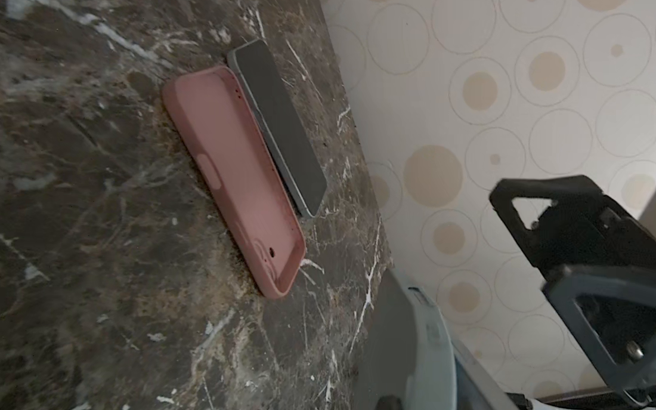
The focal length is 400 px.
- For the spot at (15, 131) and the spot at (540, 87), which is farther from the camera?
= spot at (540, 87)
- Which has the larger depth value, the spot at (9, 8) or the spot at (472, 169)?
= spot at (472, 169)
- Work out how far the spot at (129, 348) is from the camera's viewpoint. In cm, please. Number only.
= 20.1
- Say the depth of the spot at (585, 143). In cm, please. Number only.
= 59.0
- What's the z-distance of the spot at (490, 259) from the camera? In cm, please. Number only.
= 68.8
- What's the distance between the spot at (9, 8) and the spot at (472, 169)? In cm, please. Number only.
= 60.1
